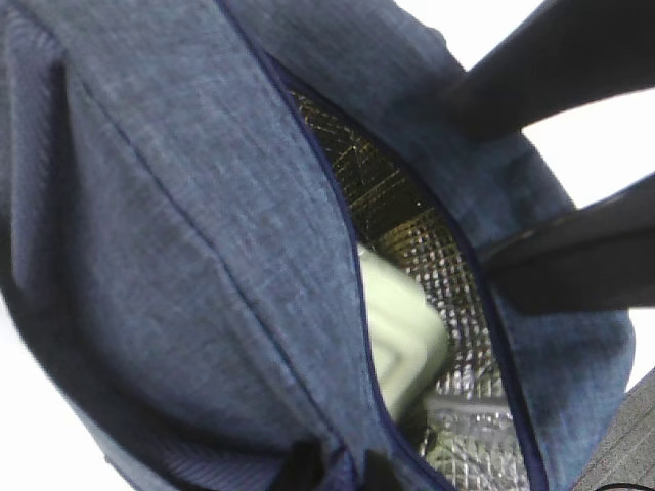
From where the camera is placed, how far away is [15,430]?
265 millimetres

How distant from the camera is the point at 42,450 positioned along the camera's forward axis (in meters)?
0.267

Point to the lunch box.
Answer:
[405, 328]

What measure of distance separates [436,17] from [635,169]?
0.205 meters

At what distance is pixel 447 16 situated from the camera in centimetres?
38.4

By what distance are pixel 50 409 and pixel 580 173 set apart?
1.284 feet

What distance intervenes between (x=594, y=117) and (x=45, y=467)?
1.463ft

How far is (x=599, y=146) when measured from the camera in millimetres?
407

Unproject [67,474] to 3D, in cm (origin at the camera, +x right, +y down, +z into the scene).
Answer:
(-13.8, 13.0, 26.9)

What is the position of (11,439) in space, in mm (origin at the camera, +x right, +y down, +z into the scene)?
(-164, 110, 264)

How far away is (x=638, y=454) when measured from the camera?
1.288 meters

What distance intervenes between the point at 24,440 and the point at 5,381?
0.106 ft

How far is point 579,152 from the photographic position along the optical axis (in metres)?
0.399

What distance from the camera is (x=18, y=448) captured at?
10.39 inches

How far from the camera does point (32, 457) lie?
0.870ft

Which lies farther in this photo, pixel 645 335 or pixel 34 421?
pixel 645 335
